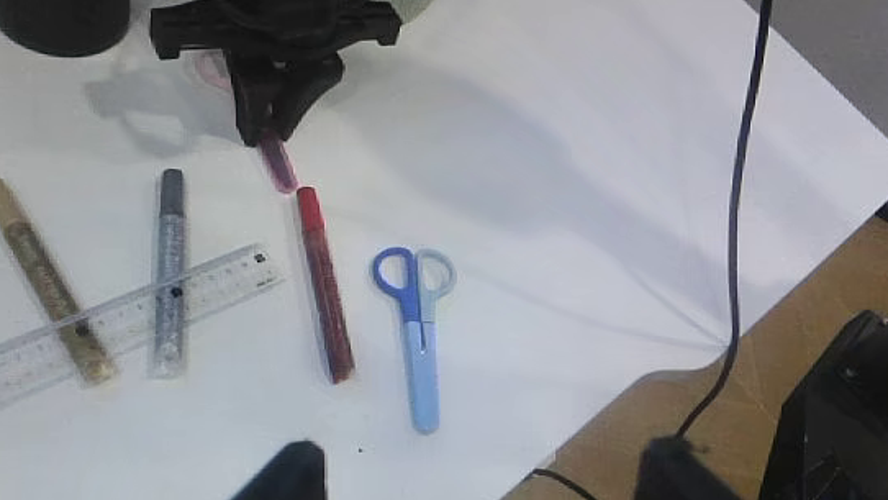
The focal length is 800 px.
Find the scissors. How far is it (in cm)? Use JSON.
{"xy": [418, 300], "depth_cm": 48.7}
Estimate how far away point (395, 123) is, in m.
0.56
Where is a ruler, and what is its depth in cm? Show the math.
Pixel: (17, 368)
Endpoints: (98, 306), (117, 355)
Apparent size = √((117 - 98)² + (355 - 306)²) = 53 px
Real size ≈ 2.8 cm
Depth = focal length · real size / apparent size = 800 · 2.8 / 53 = 42.3 cm
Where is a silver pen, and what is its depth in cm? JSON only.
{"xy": [169, 335], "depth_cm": 41.9}
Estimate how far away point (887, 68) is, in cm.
124.3
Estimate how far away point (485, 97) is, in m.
0.61
